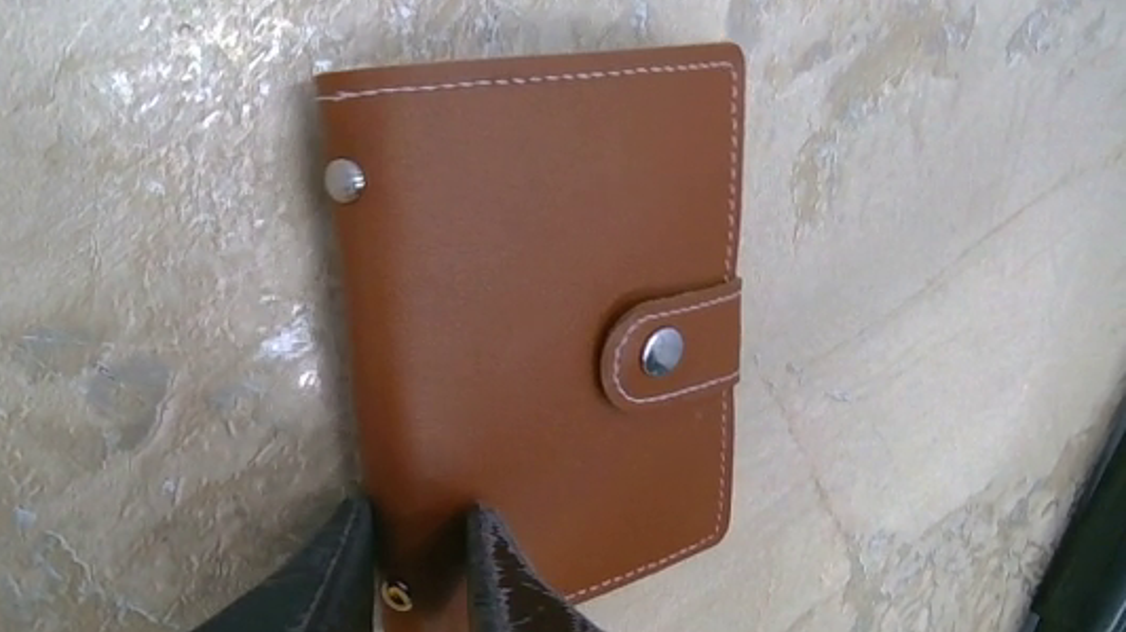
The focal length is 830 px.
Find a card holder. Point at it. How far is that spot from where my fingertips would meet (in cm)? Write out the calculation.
Where the fingertips would meet: pixel (418, 519), depth ≈ 14.8 cm
Card holder: pixel (537, 208), depth ≈ 13.5 cm
Forward = object depth - fingertip depth = 13.5 - 14.8 = -1.3 cm
Right of the fingertips ≈ 2.0 cm
Down from the fingertips ≈ -5.3 cm
Straight-line distance = √(forward² + right² + down²) = √((-1.3)² + 2.0² + (-5.3)²) = 5.8 cm
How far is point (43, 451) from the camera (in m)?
0.126
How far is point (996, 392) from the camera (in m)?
0.243
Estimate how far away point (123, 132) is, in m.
0.121
